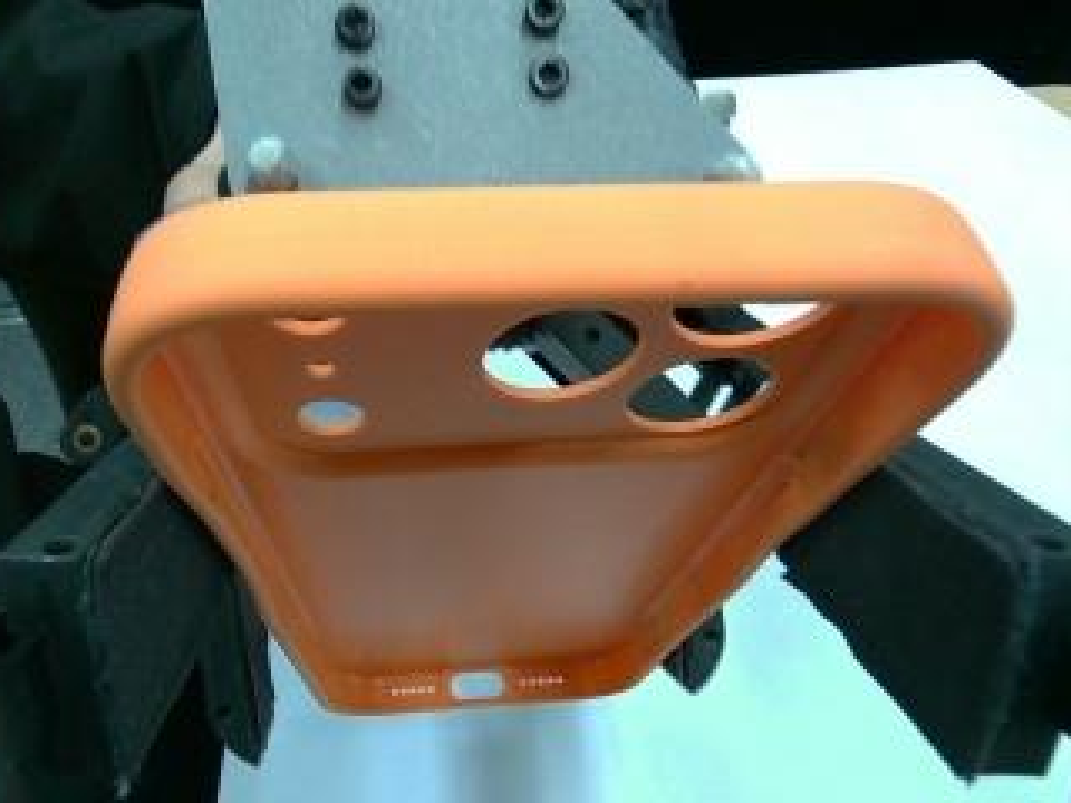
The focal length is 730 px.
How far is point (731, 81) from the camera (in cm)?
53.3
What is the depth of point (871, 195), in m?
0.054
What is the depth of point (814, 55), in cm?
110.6
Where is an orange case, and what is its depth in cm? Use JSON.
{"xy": [490, 540], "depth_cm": 9.3}
